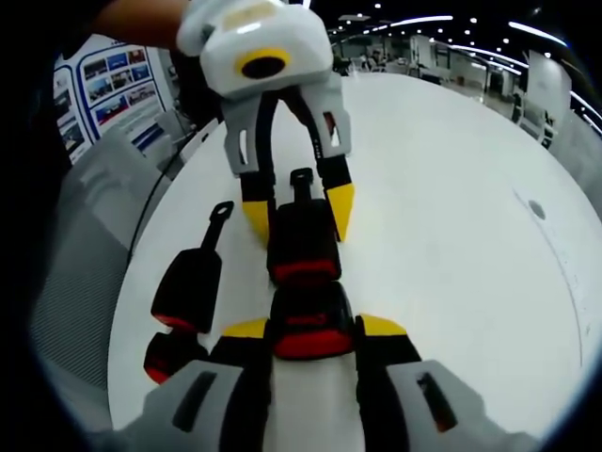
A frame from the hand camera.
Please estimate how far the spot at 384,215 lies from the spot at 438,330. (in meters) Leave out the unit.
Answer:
0.116
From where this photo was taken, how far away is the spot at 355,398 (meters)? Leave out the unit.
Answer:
0.089
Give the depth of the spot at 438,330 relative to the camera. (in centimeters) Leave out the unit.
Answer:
10.6
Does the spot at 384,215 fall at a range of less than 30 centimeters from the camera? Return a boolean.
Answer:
True
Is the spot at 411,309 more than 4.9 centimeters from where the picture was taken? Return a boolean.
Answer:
True
